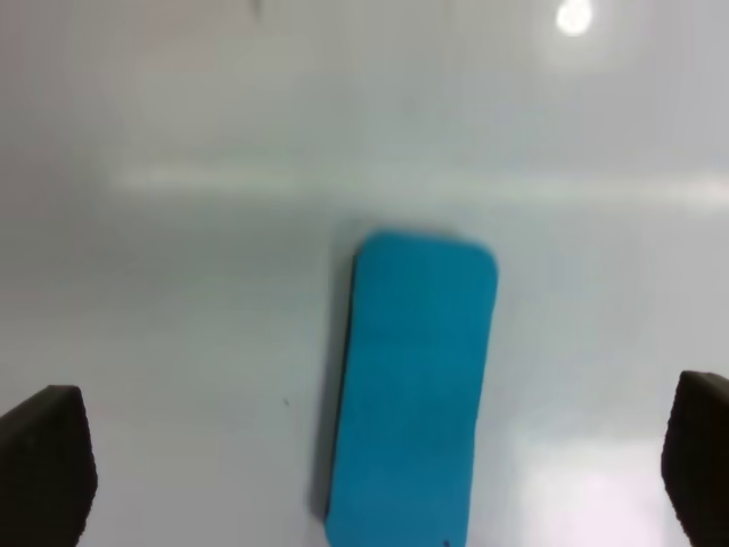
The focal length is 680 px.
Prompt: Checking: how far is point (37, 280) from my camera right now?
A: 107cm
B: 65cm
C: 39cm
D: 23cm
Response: D: 23cm

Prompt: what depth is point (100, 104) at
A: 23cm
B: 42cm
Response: A: 23cm

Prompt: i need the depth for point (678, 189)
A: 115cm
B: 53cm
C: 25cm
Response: C: 25cm

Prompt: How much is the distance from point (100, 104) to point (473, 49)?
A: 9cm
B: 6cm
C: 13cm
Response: C: 13cm

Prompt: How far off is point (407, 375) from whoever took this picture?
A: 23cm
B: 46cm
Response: A: 23cm

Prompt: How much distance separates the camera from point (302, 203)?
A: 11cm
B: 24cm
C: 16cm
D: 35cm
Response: B: 24cm

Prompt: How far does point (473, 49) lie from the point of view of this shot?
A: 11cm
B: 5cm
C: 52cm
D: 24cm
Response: D: 24cm

